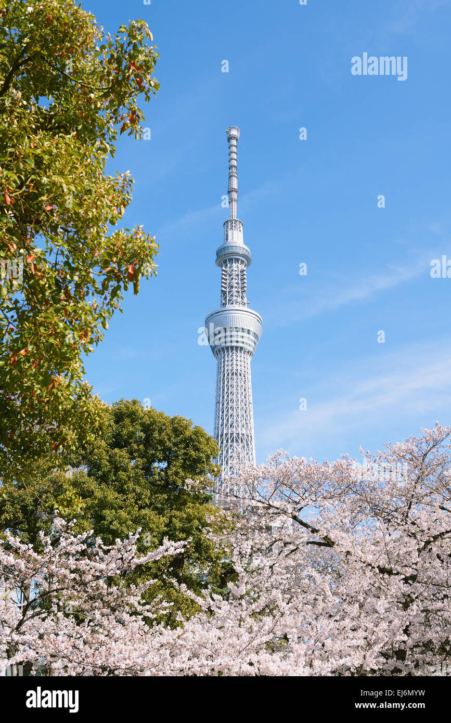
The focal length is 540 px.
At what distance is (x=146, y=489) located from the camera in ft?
62.9

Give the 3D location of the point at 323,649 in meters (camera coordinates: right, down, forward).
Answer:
(1.49, 4.40, 8.29)

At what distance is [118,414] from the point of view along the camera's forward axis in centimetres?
2075

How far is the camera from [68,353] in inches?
256

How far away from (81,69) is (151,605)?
47.2ft

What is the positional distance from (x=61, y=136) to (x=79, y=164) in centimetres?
53

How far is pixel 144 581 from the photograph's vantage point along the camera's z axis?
17.2 m

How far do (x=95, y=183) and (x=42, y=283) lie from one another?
1.59 m

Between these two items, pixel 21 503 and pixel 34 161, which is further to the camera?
pixel 21 503

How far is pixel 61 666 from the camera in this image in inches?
332

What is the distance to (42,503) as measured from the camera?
18.1 m

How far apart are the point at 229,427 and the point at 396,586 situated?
64080 millimetres

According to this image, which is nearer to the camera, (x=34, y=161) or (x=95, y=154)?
(x=34, y=161)

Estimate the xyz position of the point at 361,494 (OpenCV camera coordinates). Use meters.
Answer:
(3.13, 3.06, 12.45)

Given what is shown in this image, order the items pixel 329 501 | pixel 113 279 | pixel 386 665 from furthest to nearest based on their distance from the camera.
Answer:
pixel 329 501 → pixel 386 665 → pixel 113 279

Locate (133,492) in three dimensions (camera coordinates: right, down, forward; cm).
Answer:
(-321, 457, 1894)

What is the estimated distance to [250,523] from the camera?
12938mm

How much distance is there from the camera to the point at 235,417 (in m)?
74.4

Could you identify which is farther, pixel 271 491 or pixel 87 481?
pixel 87 481

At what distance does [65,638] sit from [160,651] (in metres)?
1.57

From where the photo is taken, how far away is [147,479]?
19.8m

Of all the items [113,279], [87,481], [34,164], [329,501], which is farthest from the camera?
[87,481]

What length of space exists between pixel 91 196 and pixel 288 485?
28.2 feet
